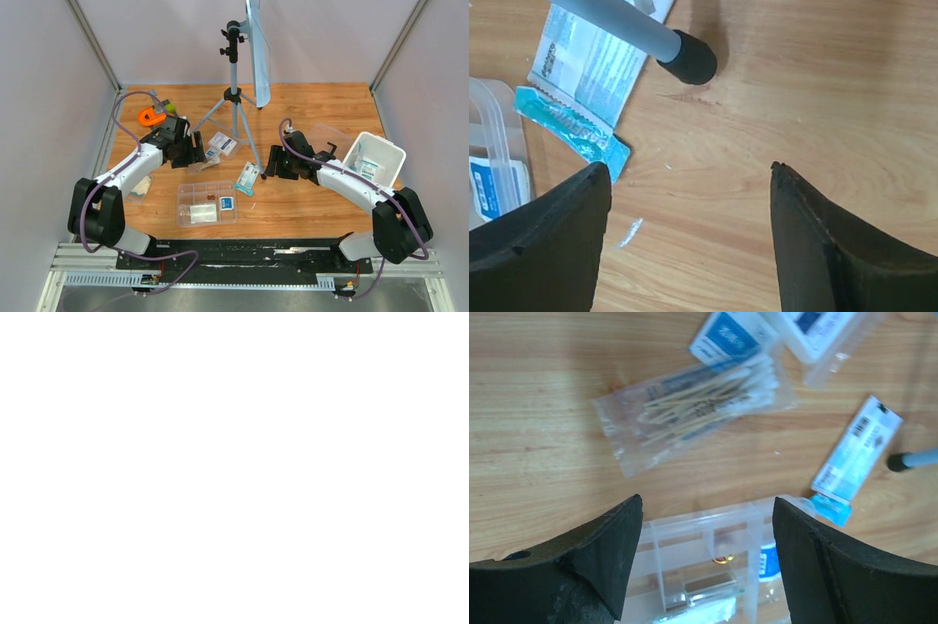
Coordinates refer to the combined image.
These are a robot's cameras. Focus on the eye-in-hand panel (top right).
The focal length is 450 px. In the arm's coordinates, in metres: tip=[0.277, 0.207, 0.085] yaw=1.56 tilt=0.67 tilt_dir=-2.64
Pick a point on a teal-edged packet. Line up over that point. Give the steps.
Teal-edged packet: at (599, 50)
Going straight down, the gripper lands at: (745, 115)
Offset right in the picture ≈ -0.076 m
Offset up in the picture ≈ 0.028 m
Picture right, in the arm's axes = (cos(yaw), sin(yaw)) = (cos(1.56), sin(1.56)) = (0.011, 1.000)
Picture up, in the arm's axes = (-sin(yaw), cos(yaw)) = (-1.000, 0.011)
Move = offset right · picture right + offset up · picture up = -0.076 · (0.011, 1.000) + 0.028 · (-1.000, 0.011) = (-0.029, -0.076) m
New position = tip + move = (0.277, 0.207) + (-0.029, -0.076) = (0.248, 0.131) m
Length of the move = √((-0.029)² + (-0.076)²) = 0.081 m
Lined up before moving (within 0.02 m)? 0.081 ≥ 0.02, so no
